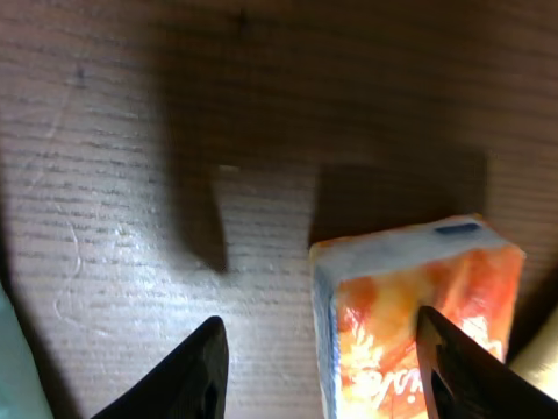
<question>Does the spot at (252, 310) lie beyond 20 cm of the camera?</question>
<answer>No</answer>
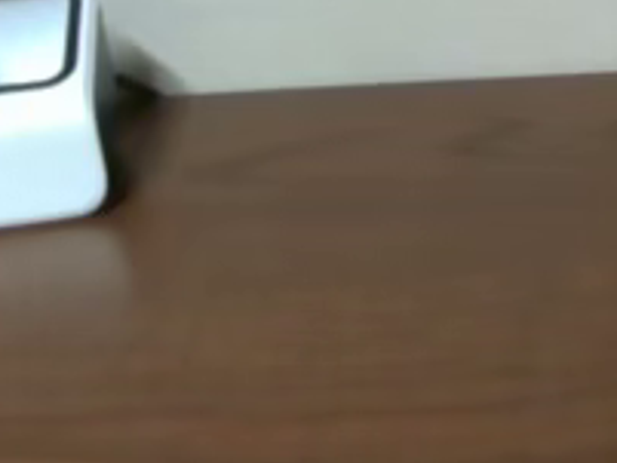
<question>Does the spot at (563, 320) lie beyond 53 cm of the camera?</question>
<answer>No</answer>
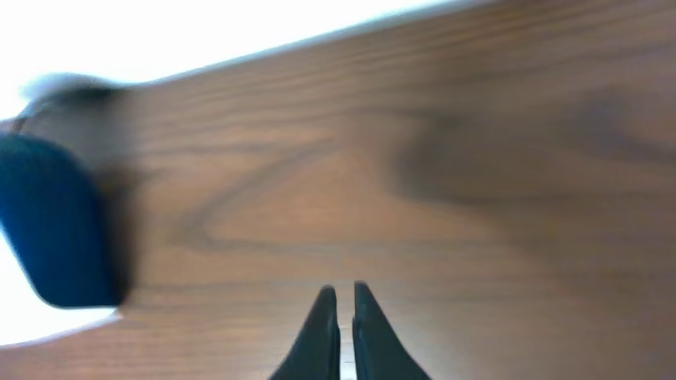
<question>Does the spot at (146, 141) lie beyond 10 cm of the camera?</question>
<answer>Yes</answer>
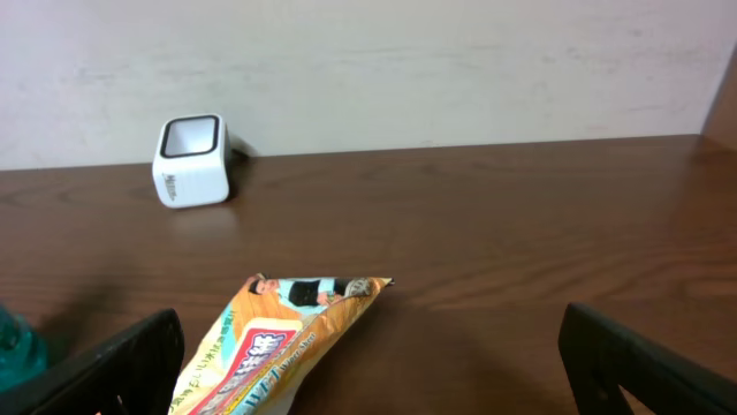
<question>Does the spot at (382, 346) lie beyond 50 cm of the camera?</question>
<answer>No</answer>
